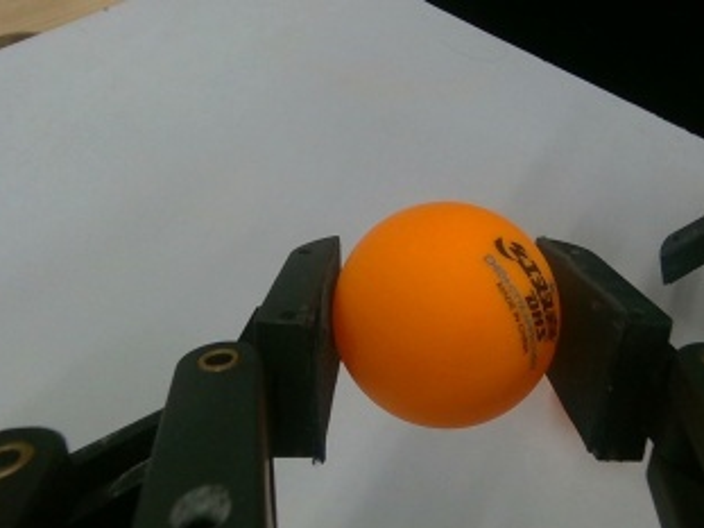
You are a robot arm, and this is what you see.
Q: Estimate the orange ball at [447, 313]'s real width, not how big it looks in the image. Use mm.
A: 40
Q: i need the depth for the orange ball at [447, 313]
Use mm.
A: 80
